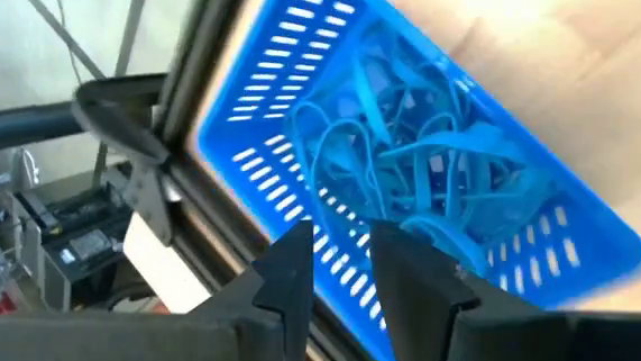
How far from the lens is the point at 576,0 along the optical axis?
137 mm

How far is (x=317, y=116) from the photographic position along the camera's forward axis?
7.96 inches

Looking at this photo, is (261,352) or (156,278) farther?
(156,278)

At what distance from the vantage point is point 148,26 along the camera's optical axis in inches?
63.38

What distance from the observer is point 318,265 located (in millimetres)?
179

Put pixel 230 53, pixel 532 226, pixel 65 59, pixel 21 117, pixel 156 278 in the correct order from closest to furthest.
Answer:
pixel 532 226 → pixel 230 53 → pixel 156 278 → pixel 21 117 → pixel 65 59

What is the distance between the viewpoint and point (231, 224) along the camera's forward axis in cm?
26.1

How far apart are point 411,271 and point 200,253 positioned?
25.3cm

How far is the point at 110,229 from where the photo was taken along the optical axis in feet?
6.560

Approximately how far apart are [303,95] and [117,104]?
0.168m

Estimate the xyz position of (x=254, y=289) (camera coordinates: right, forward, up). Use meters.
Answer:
(-0.012, 0.065, -0.019)

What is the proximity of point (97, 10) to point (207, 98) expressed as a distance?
2015 mm

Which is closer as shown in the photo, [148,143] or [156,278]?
[148,143]

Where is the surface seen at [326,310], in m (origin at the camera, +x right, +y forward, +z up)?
(0.004, 0.251, -0.090)

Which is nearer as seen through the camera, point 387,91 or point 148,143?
point 387,91

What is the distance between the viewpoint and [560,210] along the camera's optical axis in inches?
5.89

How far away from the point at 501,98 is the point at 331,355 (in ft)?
0.621

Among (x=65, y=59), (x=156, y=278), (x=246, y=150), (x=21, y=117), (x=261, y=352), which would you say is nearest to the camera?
(x=261, y=352)

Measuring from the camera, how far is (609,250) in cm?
11.4

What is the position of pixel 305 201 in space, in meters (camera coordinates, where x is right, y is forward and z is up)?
(-0.008, 0.197, -0.012)

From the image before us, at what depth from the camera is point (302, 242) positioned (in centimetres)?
8.8

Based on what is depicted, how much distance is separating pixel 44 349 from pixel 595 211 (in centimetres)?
12.9

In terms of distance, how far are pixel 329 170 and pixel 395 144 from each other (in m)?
0.041
